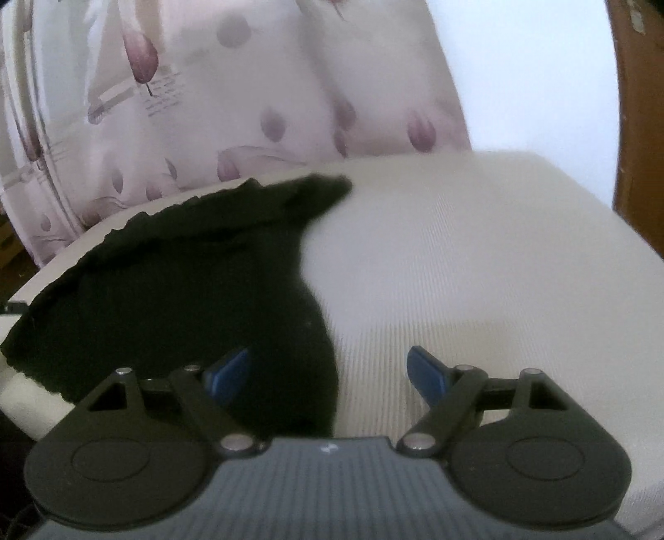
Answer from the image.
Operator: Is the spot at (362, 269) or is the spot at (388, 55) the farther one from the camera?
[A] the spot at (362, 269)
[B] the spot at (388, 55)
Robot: B
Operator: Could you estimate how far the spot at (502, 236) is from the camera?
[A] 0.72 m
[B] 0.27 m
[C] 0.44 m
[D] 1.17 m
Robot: B
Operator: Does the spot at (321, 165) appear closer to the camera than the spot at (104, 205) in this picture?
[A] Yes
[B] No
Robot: A
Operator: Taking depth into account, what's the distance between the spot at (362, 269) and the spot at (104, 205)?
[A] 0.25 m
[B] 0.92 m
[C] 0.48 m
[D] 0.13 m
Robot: B
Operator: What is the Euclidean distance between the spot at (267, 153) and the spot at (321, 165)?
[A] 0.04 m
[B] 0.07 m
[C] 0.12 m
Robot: C
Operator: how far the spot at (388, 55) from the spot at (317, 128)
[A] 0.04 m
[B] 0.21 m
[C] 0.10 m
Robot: B
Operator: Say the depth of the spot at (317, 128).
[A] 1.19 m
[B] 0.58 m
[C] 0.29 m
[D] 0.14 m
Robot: B
